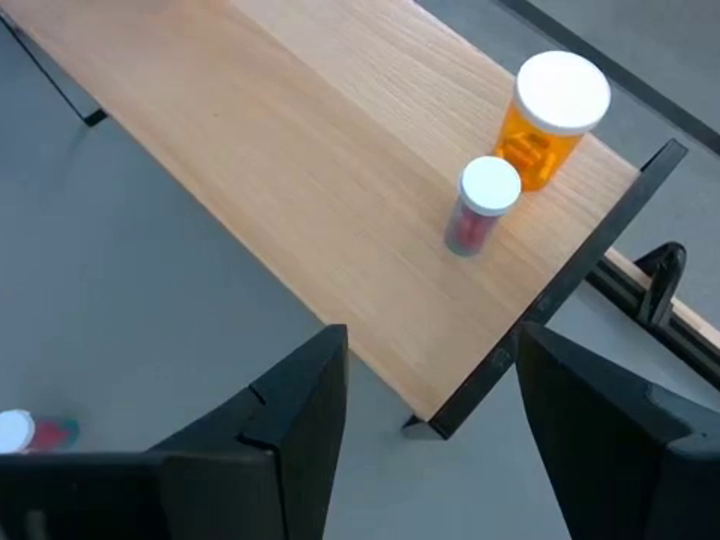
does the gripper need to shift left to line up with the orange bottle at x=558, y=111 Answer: No.
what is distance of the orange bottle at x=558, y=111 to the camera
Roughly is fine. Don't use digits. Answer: Twenty-two centimetres.
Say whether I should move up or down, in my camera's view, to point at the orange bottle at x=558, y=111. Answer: Up.
